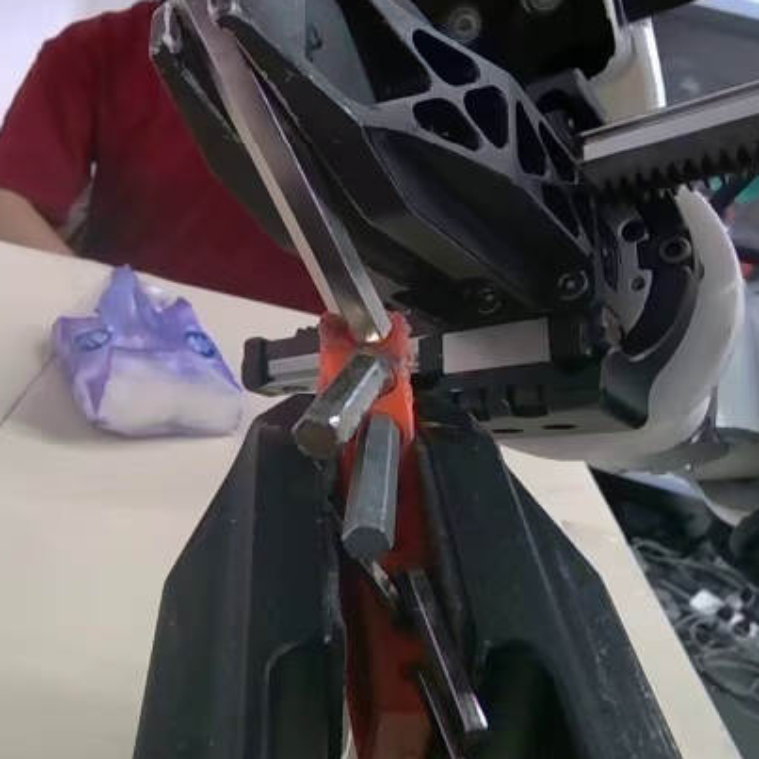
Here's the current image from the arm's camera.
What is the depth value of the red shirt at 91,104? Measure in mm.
Depth: 840 mm.
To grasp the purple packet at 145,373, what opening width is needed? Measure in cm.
Probably around 8.8 cm.
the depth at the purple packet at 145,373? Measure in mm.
Around 425 mm.
